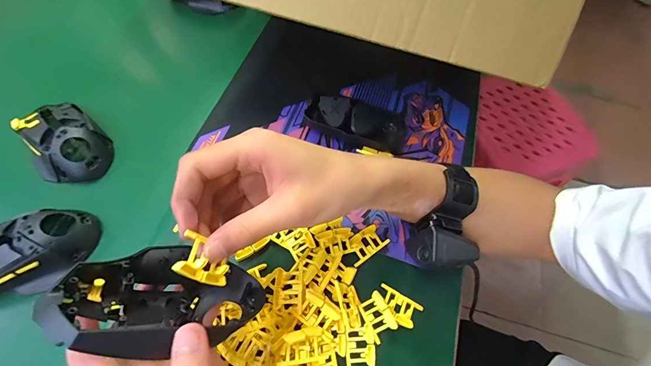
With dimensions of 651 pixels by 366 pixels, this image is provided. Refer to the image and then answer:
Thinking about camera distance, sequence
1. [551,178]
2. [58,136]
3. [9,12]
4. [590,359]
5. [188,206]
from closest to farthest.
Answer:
[188,206] → [58,136] → [9,12] → [551,178] → [590,359]

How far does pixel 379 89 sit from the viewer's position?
0.42 meters

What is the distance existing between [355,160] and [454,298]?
0.18m

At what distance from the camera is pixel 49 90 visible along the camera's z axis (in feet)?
2.12

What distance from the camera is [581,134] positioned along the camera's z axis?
2.709 feet

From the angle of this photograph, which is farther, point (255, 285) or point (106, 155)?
point (106, 155)

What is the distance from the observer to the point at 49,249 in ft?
0.95

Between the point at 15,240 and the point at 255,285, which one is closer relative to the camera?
the point at 255,285

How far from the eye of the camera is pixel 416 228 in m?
0.30

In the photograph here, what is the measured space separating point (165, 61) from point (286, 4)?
0.56 meters

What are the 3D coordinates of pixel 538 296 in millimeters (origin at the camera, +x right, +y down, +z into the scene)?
(665, 356, 1026)

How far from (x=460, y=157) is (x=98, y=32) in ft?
2.38

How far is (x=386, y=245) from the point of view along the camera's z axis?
1.099 ft

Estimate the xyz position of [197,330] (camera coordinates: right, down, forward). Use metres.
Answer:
(-0.065, 0.075, 0.167)

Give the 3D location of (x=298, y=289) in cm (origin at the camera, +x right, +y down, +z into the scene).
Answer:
(-2.4, 9.4, 29.1)

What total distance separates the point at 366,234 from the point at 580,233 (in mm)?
192

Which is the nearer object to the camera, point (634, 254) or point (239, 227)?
point (239, 227)

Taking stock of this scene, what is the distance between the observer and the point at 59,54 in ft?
2.08

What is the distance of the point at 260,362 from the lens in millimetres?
273

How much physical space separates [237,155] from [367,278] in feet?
0.61

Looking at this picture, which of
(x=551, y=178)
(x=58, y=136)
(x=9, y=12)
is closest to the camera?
(x=58, y=136)

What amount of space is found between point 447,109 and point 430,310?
257 millimetres

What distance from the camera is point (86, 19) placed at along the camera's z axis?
2.090 feet
